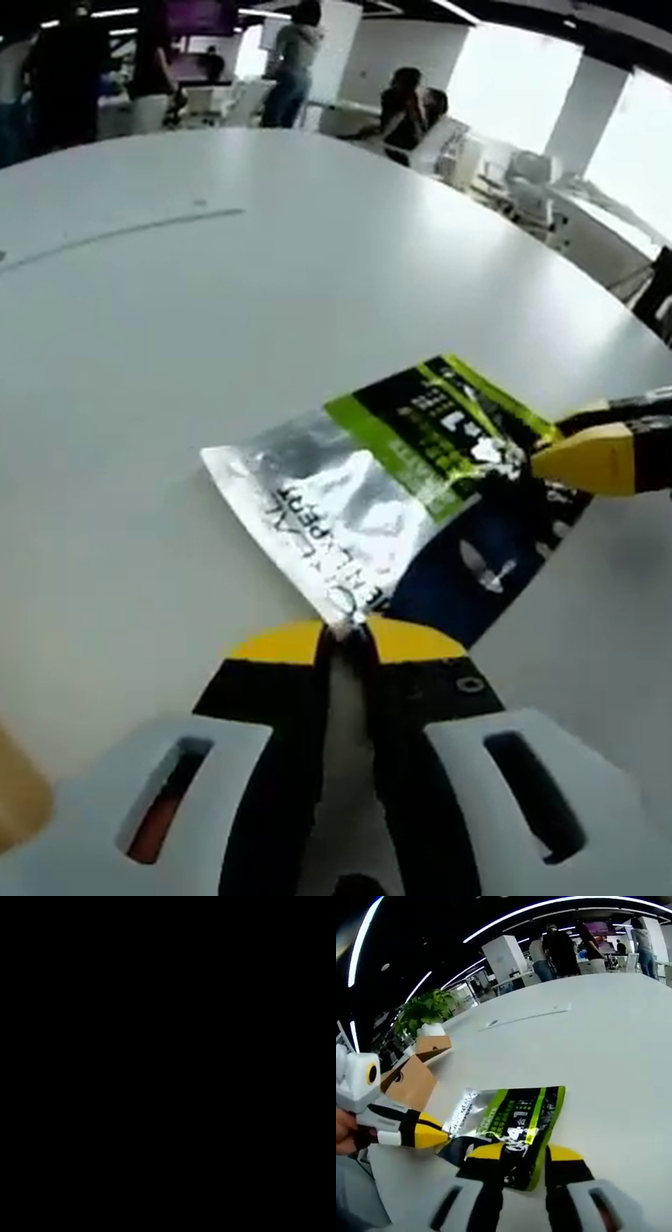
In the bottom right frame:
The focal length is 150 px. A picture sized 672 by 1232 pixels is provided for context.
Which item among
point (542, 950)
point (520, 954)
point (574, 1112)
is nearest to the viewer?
point (574, 1112)

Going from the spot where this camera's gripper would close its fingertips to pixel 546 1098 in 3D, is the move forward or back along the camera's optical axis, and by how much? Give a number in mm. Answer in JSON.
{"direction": "forward", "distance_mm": 36}

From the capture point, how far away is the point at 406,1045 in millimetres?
4624

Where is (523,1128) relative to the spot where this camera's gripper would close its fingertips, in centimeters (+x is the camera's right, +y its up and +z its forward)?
(-1.0, 0.1, 1.7)

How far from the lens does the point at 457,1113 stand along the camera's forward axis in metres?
0.21

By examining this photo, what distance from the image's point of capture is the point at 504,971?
15.659 feet

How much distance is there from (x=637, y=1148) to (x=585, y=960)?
9.865ft

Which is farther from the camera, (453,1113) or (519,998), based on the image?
(519,998)

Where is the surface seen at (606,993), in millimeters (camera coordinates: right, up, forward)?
(290, 219, 321)

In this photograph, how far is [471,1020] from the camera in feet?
2.41

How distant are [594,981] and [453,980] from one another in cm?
645.5

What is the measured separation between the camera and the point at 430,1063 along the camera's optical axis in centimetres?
50.3

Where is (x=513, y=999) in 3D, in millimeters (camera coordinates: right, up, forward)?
(40, 329, 697)

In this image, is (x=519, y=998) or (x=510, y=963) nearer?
(x=519, y=998)

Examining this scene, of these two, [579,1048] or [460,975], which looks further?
[460,975]

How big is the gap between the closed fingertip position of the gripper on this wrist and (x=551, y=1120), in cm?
2.2

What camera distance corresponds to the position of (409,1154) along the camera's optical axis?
7.18 inches

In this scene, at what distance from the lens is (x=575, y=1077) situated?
158mm

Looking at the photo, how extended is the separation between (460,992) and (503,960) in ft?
7.48

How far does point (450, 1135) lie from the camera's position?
6.94 inches

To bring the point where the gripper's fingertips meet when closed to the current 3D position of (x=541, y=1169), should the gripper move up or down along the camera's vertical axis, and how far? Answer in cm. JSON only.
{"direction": "down", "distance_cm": 2.1}

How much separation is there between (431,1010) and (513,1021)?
0.49 meters

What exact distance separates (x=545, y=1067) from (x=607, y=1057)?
86mm

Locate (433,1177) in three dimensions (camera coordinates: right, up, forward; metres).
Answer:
(-0.097, -0.140, 0.131)

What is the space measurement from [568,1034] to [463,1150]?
240mm

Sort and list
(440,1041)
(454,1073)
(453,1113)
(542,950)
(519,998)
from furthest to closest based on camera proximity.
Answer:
(542,950)
(519,998)
(440,1041)
(454,1073)
(453,1113)

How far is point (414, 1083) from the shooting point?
0.28 m
